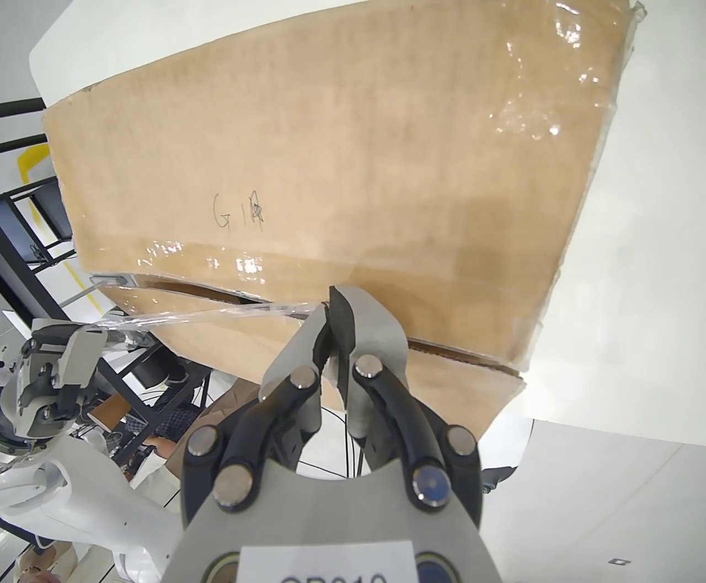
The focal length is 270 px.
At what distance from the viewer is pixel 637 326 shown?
0.813 feet

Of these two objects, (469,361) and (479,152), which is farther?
(469,361)

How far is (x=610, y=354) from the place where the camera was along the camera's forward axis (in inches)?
10.77

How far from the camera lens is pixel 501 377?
0.12 metres

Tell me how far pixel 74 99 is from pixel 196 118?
0.10 metres

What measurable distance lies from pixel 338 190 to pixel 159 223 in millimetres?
130

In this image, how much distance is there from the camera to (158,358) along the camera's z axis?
129.5 cm

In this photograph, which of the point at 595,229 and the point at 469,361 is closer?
the point at 469,361

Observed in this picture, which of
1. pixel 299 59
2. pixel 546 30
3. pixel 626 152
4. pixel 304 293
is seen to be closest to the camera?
pixel 546 30

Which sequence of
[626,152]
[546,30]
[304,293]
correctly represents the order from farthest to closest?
[626,152], [304,293], [546,30]

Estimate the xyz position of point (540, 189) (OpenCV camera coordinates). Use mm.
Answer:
(63, -34, 83)

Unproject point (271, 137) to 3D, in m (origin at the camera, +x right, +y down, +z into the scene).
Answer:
(-0.031, -0.063, 0.105)

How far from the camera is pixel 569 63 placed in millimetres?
66

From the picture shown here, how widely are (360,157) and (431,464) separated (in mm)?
95

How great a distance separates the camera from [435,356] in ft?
0.39

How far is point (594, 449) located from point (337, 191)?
1.62 meters

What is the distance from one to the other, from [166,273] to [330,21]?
17.3 centimetres

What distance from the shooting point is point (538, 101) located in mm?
73

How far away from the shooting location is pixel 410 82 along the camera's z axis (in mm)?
84

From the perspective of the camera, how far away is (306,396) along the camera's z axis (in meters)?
0.08

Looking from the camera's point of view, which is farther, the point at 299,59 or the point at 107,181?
the point at 107,181

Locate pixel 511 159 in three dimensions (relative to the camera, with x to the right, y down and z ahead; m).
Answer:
(0.053, -0.043, 0.083)

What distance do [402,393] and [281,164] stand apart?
98 mm
